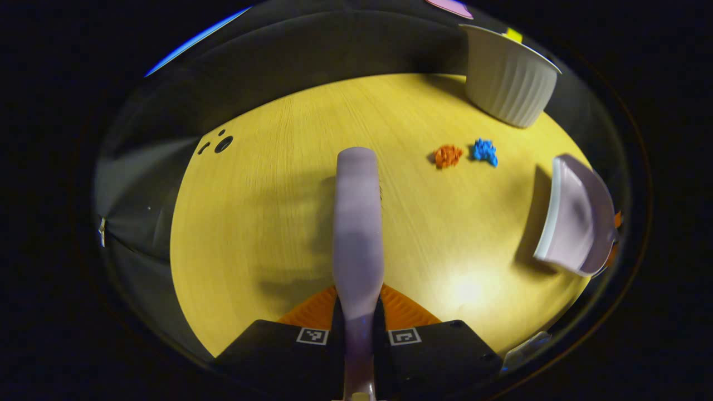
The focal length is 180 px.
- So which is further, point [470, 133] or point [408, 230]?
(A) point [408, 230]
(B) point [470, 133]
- B
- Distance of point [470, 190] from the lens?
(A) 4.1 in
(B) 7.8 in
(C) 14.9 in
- B
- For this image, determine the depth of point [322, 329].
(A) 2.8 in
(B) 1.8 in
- A
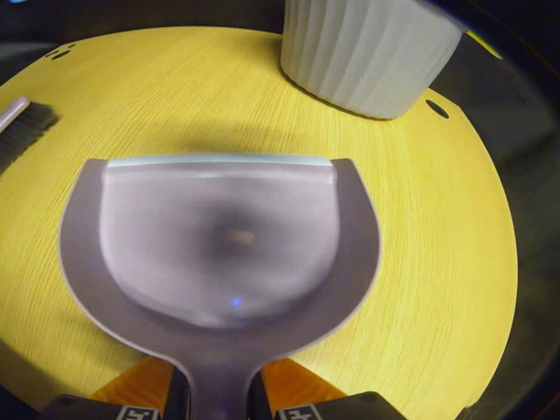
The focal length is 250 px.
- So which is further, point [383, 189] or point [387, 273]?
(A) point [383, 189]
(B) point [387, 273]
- A
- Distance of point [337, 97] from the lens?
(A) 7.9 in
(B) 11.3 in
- B
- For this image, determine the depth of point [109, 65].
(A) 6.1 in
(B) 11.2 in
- B
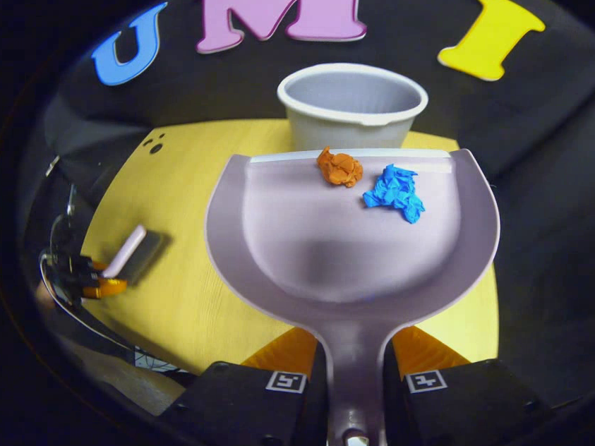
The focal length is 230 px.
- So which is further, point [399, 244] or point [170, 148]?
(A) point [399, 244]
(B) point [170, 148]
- B
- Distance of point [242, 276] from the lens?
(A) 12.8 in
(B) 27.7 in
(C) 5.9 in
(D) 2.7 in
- C
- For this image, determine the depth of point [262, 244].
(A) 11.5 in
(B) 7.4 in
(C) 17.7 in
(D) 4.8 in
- B
